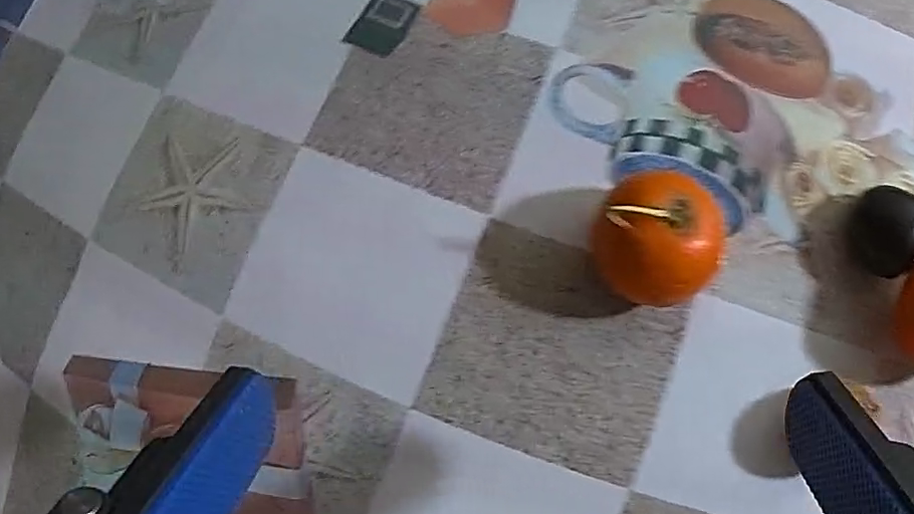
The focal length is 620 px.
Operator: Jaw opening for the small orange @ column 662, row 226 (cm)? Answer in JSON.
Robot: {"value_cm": 3.5}
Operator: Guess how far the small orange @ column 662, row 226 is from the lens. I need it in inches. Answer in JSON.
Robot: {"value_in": 6.0}
